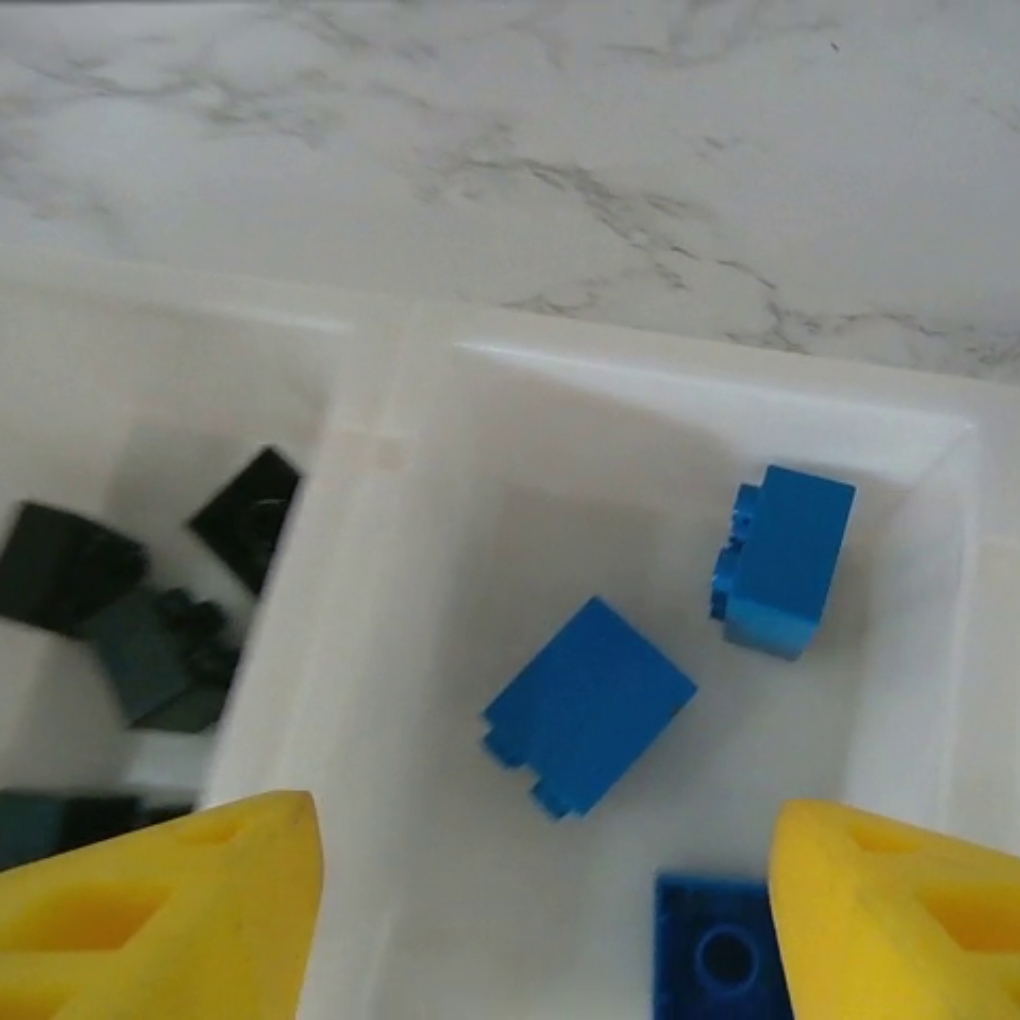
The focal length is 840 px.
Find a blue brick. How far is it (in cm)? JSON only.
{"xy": [719, 967], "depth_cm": 17.6}
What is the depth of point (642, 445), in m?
0.189
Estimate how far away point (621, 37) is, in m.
0.290
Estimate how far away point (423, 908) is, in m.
0.206
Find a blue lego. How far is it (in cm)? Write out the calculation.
Pixel: (596, 695)
Endpoints: (531, 766), (647, 642)
Size in pixels = sqrt((647 - 531)^2 + (766 - 642)^2) = 170 px
Actual size ≈ 3.7 cm
Distance from the camera = focal length * actual size / size in pixels = 840 * 3.7 / 170 = 18.3 cm
